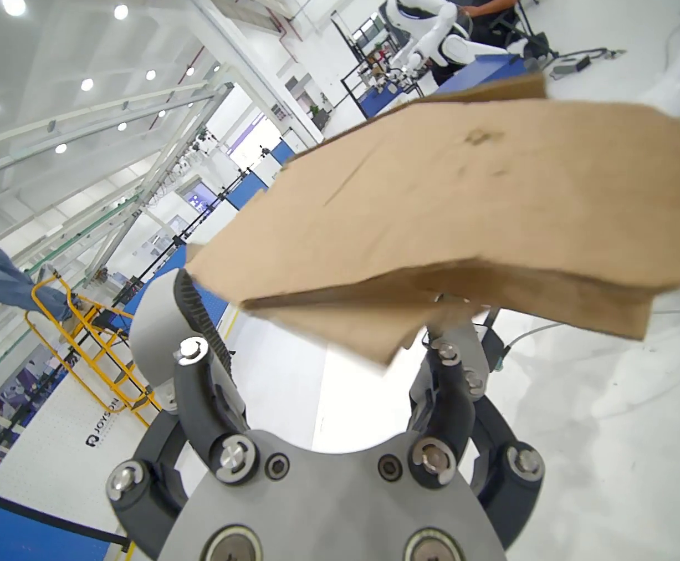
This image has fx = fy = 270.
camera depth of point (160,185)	250.6 inches.
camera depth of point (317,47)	243.2 inches.
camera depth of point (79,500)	61.6 inches.
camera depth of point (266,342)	93.8 inches.
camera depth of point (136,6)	168.0 inches.
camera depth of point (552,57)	85.6 inches.
